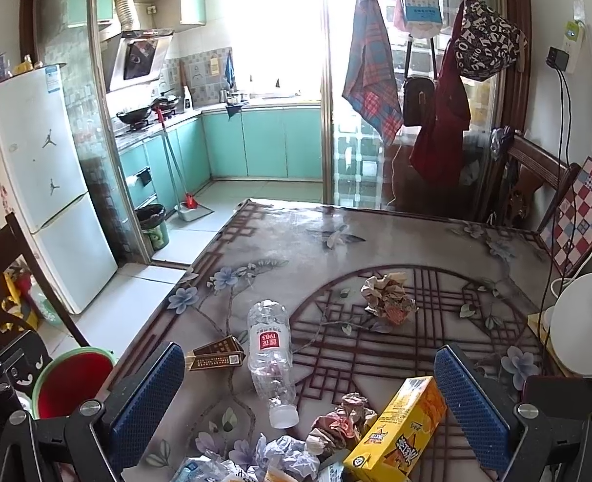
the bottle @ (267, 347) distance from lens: 34.0 centimeters
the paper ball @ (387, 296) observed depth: 41.4 centimeters
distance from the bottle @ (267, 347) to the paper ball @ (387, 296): 18.8 centimeters
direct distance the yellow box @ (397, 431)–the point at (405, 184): 106.0 centimeters
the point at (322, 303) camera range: 48.2 centimeters
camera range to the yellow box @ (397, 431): 23.1 centimeters
